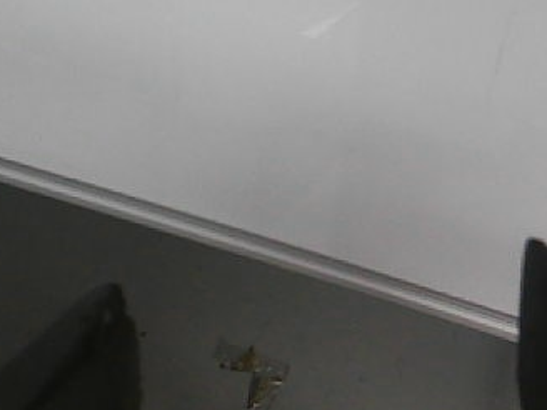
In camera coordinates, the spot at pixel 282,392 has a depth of 42.7 inches.
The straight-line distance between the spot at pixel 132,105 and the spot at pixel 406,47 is 5.4 inches.
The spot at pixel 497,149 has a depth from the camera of 13.7 inches.
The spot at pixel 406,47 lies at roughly 12.8 inches from the camera.
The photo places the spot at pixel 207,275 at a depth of 43.9 inches.
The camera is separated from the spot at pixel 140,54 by 14.3 inches.
